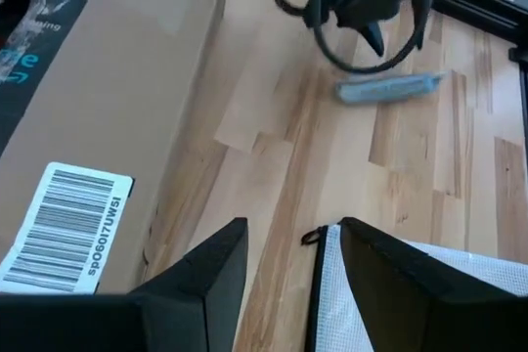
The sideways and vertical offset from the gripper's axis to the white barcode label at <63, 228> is 13.2 centimeters left and 3.5 centimeters down.
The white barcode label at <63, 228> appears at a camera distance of 18.5 centimeters.
